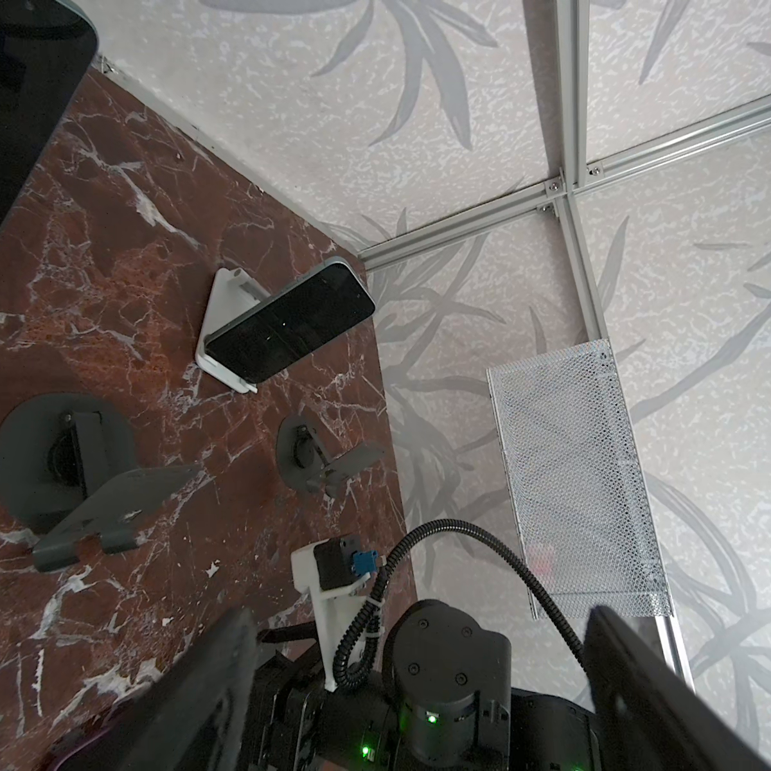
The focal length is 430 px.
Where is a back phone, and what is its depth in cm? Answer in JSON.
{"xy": [326, 303], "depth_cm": 38.4}
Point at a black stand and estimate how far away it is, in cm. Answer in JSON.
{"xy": [69, 448], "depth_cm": 27.9}
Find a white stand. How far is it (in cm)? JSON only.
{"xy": [236, 295], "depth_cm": 44.5}
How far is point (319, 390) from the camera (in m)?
0.57
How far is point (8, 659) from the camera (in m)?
0.23
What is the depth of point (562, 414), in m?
0.62
